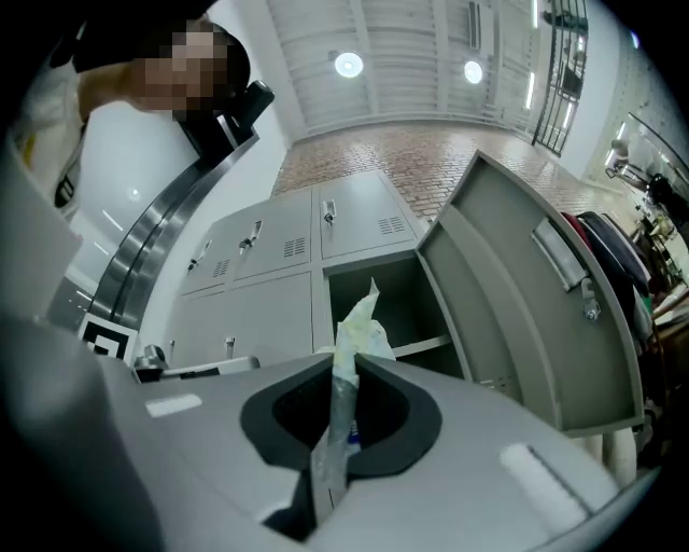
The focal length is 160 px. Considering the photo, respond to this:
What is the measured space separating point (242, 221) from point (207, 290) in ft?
1.088

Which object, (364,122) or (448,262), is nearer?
(448,262)

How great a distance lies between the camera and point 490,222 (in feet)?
0.635

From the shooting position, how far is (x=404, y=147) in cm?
165.2

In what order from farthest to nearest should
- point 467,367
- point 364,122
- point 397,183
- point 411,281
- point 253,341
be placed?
point 364,122
point 397,183
point 411,281
point 253,341
point 467,367

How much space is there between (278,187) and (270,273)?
169.7 cm

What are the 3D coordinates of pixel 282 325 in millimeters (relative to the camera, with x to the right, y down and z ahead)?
(-137, 112, 332)

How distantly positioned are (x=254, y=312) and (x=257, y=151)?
1.918 m

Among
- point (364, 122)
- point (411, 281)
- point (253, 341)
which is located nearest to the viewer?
point (253, 341)

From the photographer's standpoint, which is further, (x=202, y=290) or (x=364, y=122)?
(x=364, y=122)

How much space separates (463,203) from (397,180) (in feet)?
4.035

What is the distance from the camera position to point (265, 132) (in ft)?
5.509

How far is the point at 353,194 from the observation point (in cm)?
54.8

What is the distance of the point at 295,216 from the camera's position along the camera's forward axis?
0.543m

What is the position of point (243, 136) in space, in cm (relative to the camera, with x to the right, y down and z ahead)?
(-99.6, -133.8, 114.8)

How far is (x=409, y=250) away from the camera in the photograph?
37.9 centimetres

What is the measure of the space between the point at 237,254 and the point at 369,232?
446 millimetres

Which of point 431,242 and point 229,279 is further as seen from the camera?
point 229,279

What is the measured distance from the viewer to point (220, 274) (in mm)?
465

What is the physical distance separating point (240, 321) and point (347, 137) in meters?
3.065

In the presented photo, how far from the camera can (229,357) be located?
12.11 inches

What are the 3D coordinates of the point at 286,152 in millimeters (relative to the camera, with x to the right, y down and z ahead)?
(-1082, -2221, 2489)

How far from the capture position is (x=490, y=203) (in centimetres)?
18.9
